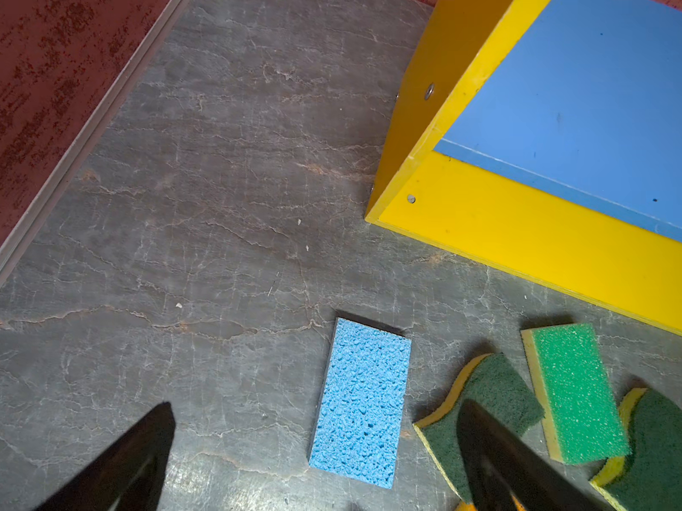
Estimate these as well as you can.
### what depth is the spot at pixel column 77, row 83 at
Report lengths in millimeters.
The camera is 313 millimeters from the spot at pixel column 77, row 83.

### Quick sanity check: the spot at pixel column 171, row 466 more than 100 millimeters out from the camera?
Yes

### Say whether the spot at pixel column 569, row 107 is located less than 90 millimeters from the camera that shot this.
No

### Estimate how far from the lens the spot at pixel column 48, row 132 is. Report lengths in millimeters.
The spot at pixel column 48, row 132 sits about 298 millimeters away.

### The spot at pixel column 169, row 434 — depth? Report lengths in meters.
The camera is 0.088 meters from the spot at pixel column 169, row 434.

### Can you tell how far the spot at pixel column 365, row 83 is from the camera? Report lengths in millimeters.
The depth is 376 millimeters.

